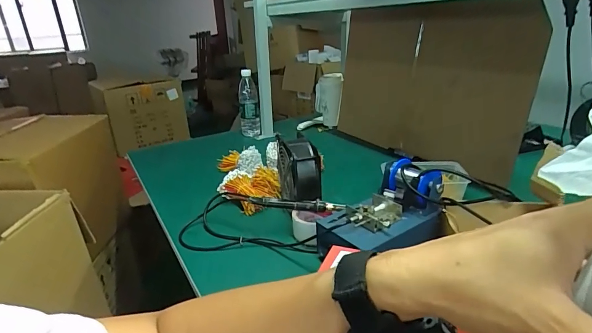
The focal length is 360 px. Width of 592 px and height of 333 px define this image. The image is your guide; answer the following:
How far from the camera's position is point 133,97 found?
2050mm

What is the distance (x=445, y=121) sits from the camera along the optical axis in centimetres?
119.4

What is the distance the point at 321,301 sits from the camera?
234 millimetres

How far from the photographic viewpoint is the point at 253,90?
124.6 cm

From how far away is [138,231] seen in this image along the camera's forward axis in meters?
1.497

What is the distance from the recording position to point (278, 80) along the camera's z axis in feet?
8.180

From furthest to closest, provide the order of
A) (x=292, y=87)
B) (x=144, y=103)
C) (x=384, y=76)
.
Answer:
(x=292, y=87) → (x=144, y=103) → (x=384, y=76)

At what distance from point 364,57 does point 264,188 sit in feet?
1.921

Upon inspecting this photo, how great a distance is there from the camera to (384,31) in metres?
0.980

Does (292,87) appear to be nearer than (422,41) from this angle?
No

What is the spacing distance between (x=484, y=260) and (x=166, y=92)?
214.2 cm

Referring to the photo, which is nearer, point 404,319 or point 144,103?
point 404,319

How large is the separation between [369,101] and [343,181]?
1.412 feet

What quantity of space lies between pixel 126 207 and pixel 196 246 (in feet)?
3.150

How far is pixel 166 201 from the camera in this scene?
3.499 ft

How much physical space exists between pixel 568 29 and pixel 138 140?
2.015 metres

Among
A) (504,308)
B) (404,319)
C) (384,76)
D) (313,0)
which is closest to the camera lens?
(504,308)

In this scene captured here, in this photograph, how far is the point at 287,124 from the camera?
142.2cm

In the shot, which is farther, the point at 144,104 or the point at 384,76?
the point at 144,104

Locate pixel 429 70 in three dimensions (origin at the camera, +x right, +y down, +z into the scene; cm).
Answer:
(39.0, -27.9, 105.6)

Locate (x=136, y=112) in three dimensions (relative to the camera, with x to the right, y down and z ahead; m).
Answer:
(-0.892, -0.301, 2.027)

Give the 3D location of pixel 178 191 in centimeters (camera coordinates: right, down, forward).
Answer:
(-35.8, 7.6, 111.0)

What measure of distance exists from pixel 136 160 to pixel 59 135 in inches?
13.06
